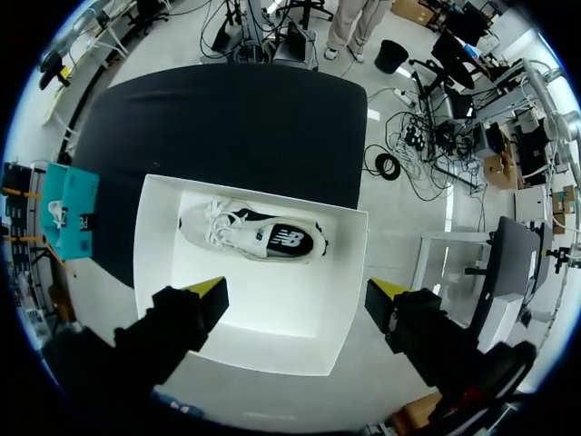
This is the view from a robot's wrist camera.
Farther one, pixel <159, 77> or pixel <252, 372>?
Pixel <252, 372>.

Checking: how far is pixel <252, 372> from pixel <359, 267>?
About 1476 millimetres.

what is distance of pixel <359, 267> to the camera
About 274 millimetres.

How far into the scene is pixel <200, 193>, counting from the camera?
About 382 millimetres.

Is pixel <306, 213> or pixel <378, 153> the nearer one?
Pixel <306, 213>.

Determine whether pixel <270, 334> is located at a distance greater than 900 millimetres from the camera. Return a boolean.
False

